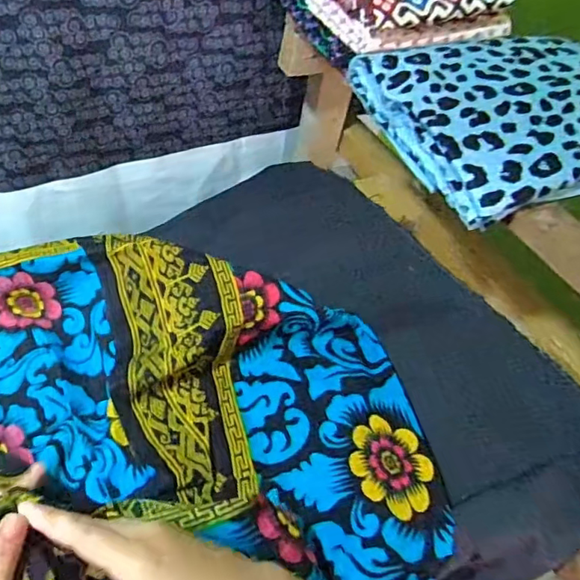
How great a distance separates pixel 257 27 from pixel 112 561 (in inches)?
27.15

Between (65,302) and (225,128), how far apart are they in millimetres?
414

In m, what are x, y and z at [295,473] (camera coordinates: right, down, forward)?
(-0.001, 0.167, 0.527)

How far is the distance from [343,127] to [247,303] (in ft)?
1.390

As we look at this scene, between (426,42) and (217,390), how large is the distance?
419 millimetres

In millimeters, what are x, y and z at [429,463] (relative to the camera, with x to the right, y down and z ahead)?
(116, 151, 530)

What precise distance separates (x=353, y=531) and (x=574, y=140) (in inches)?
15.07

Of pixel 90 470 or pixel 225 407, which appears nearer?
pixel 90 470

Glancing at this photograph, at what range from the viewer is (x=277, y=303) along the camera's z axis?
57.2cm

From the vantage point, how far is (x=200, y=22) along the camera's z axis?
2.252 ft

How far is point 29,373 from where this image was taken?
1.721 ft

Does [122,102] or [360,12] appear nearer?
[360,12]

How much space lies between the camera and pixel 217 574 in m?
0.322

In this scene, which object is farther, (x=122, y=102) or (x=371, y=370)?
(x=122, y=102)

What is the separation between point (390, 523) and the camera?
1.617ft

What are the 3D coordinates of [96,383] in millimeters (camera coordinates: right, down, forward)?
(-207, 97, 548)

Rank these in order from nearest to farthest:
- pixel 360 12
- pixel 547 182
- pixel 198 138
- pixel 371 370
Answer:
pixel 547 182 < pixel 360 12 < pixel 371 370 < pixel 198 138

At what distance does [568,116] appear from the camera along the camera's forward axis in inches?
20.88

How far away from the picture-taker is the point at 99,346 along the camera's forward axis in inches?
21.92

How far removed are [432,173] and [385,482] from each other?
0.890 feet

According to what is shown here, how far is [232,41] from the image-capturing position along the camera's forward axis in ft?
2.406

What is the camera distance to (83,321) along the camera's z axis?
57.0 centimetres

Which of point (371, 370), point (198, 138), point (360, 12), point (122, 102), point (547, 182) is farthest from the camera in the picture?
point (198, 138)
